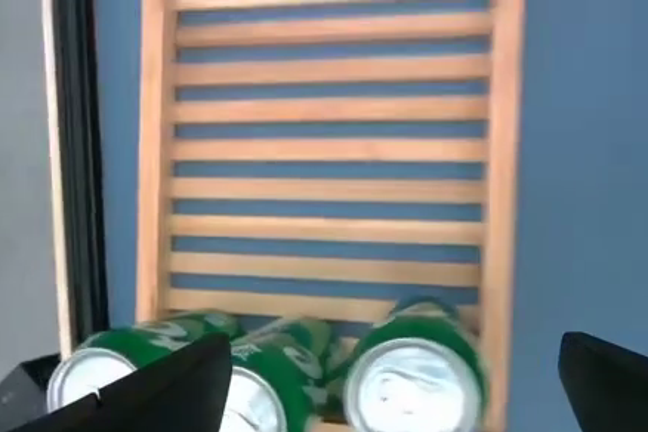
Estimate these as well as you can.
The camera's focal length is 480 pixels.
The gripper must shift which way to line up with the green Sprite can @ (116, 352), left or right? left
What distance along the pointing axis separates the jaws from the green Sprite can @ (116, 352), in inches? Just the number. 4.0
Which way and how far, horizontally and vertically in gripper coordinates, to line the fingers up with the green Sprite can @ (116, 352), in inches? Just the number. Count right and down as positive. [-4.8, 2.3]
